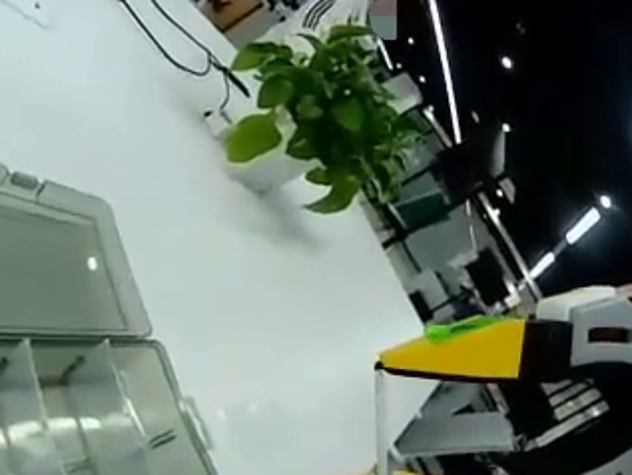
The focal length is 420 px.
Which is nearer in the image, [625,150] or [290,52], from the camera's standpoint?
[290,52]

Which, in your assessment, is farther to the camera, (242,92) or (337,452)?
(242,92)

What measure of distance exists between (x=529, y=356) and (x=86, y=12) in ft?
2.02

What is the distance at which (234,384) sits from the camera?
368 mm

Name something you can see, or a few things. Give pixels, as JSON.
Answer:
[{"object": "box", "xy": [62, 452]}, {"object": "divider", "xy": [381, 438]}]

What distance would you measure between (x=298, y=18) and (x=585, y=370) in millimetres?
1530

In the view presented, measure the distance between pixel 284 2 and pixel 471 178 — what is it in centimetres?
383.1

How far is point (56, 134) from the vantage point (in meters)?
0.31

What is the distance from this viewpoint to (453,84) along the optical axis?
529.5 cm

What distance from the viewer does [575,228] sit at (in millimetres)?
4309

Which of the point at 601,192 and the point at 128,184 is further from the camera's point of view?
the point at 601,192

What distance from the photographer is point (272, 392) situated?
1.360 ft

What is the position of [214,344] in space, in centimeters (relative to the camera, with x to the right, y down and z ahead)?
(-9.7, 9.7, 37.7)

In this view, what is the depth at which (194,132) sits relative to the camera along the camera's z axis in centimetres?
60.5

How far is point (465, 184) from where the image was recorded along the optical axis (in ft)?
6.87

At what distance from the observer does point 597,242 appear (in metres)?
4.11

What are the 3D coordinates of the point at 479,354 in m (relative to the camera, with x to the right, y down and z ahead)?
(0.051, 0.036, 0.121)

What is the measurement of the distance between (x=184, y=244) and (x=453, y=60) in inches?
218.69
